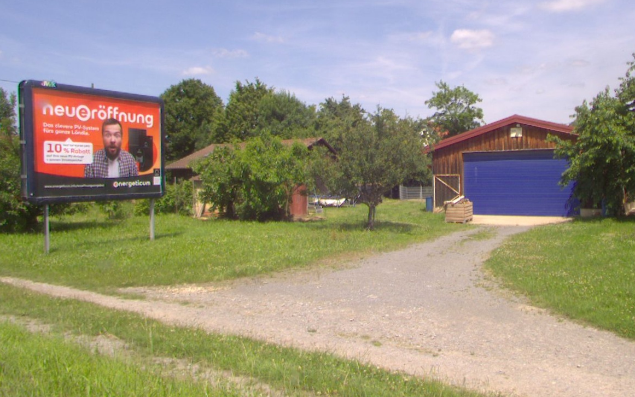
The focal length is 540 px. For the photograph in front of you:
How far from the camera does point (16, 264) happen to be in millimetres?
12509

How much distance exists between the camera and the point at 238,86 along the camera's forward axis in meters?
56.7

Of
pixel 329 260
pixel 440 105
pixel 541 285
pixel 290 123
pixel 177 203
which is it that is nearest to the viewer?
pixel 541 285

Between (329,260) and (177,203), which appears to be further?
(177,203)

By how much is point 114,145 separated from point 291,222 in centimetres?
753

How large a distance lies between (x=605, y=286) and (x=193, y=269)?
7.98 metres

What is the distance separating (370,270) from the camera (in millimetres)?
11867

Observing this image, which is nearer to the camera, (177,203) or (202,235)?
(202,235)

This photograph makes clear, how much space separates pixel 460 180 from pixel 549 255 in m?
16.4

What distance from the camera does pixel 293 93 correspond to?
5493 centimetres

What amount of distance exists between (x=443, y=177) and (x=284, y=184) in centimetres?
1125

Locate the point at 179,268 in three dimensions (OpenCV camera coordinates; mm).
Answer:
(-2889, 1410, 11797)

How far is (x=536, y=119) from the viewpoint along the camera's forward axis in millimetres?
25502

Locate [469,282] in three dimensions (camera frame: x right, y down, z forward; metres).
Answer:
(2.94, 1.58, 10.18)

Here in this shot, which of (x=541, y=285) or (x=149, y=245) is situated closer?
(x=541, y=285)

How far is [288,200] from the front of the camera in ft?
72.5

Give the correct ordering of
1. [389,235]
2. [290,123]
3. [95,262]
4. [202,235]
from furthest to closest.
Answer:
[290,123], [389,235], [202,235], [95,262]

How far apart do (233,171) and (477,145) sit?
42.4 ft

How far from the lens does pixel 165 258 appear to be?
41.9 ft

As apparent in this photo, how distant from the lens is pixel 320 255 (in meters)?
14.0

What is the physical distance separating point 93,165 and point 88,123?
1058 mm

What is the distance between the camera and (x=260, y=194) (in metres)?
20.8

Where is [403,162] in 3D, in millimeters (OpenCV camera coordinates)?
(3200, -1267, 19626)
